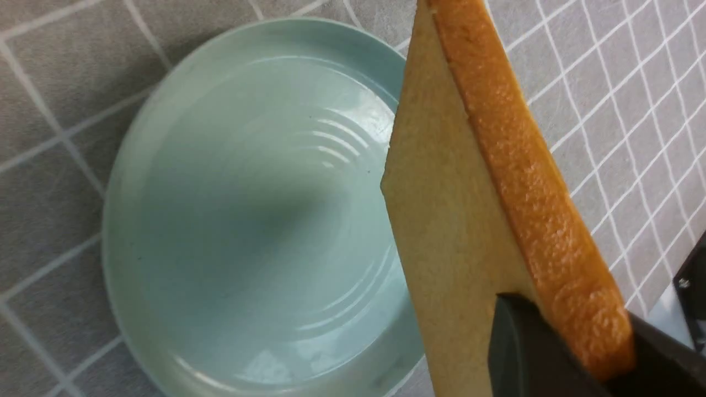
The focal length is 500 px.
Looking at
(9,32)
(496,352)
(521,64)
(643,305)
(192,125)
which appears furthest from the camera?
(643,305)

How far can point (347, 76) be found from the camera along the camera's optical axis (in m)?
0.26

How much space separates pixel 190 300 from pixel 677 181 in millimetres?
491

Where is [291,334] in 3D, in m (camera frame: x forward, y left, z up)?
(0.253, 0.033, -0.066)

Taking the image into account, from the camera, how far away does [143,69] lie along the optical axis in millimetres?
208

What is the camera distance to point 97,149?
0.20m

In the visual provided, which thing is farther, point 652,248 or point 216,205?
point 652,248

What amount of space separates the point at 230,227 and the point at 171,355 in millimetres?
60

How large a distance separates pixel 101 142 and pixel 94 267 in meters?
0.05

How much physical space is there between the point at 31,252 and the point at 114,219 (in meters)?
0.03

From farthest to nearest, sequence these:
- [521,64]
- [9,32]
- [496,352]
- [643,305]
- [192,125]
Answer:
1. [643,305]
2. [521,64]
3. [192,125]
4. [9,32]
5. [496,352]

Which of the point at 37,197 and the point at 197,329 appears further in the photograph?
the point at 197,329

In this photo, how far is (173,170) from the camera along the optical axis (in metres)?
0.22

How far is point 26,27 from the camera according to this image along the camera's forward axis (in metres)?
0.19

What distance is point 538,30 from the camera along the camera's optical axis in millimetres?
375

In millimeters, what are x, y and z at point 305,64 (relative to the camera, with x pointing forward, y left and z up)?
(248, 25, 70)

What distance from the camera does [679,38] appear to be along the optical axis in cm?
49.8

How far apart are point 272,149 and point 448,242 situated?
0.384 ft

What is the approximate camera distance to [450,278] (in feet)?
0.54

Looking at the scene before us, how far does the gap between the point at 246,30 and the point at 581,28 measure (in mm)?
305

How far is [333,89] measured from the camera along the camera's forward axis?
0.26 meters

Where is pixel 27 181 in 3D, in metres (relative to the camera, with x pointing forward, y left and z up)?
(0.183, 0.121, 0.009)
